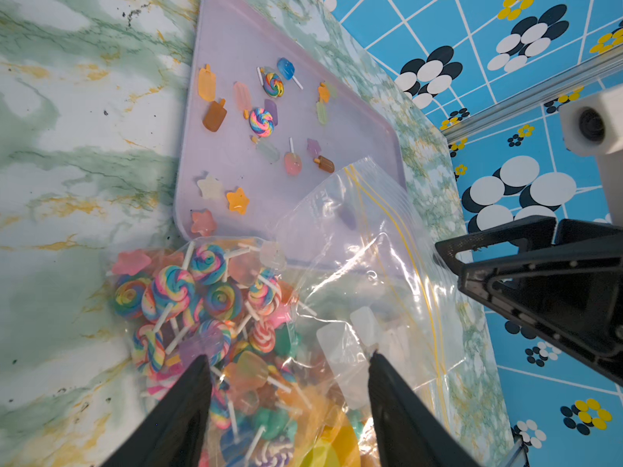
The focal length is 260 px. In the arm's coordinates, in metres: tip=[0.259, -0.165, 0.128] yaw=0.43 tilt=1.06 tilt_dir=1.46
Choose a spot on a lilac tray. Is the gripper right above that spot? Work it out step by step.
Lilac tray: pixel (240, 43)
Spot straight below the gripper: (185, 354)
Offset right in the image ≈ 0.025 m
Offset up in the image ≈ 0.285 m
Image right, in the arm's axes = (cos(yaw), sin(yaw)) = (cos(0.43), sin(0.43)) = (0.909, 0.417)
Image up, in the arm's axes = (-sin(yaw), cos(yaw)) = (-0.417, 0.909)
Move = offset right × image right + offset up × image up = 0.025 × (0.909, 0.417) + 0.285 × (-0.417, 0.909) = (-0.096, 0.269) m
Target = tip + move = (0.259, -0.165) + (-0.096, 0.269) = (0.163, 0.104) m
Length of the move = √((-0.096)² + 0.269²) = 0.286 m
Lined up (within 0.02 m)? 0.286 ≥ 0.02, so no
